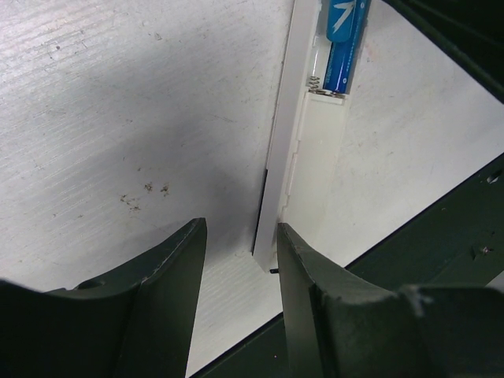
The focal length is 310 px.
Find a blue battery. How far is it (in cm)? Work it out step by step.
Pixel: (343, 51)
Opposite edges: (336, 41), (358, 47)
Span in pixels = sqrt((358 - 336)^2 + (47 - 41)^2) = 23 px
Actual span ≈ 1.0 cm
Distance = focal length * actual span / span in pixels = 310 * 1.0 / 23 = 13.5 cm
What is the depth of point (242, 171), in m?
0.159
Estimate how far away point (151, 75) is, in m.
0.128
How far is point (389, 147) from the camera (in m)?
0.195
